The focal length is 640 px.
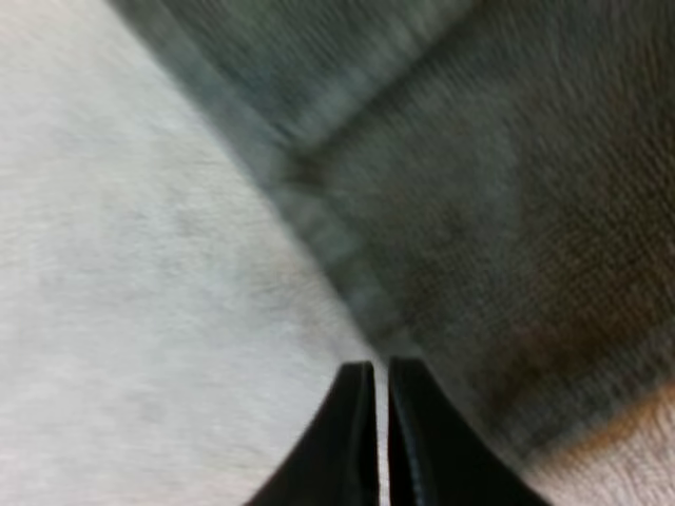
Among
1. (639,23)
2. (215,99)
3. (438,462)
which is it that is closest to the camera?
(438,462)

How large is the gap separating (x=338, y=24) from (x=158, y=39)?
4.9 cm

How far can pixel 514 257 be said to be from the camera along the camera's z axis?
0.14 metres

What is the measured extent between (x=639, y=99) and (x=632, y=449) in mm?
68

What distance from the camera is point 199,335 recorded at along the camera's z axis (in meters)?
0.16

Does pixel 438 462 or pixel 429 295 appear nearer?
pixel 438 462

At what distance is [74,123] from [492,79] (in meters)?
0.11

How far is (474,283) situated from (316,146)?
4.7cm

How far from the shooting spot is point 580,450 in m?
0.13

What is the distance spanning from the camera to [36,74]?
17.9 centimetres

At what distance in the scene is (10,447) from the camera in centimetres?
18.4

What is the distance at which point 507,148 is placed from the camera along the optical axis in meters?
0.14

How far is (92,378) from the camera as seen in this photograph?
174 mm

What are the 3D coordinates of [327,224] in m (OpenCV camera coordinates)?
(-0.004, -0.009, 0.149)

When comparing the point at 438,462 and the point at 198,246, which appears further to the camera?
the point at 198,246

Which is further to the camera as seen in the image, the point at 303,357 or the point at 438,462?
the point at 303,357

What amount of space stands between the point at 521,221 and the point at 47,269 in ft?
0.42

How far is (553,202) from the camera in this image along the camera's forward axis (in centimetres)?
13.2

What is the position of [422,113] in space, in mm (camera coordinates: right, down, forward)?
(17, -33, 141)

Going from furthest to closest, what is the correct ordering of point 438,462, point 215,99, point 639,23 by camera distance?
point 215,99, point 639,23, point 438,462

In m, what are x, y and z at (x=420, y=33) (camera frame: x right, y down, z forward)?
(0.016, -0.050, 0.139)

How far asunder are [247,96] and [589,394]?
101mm

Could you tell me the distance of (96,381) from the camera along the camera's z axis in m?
0.17
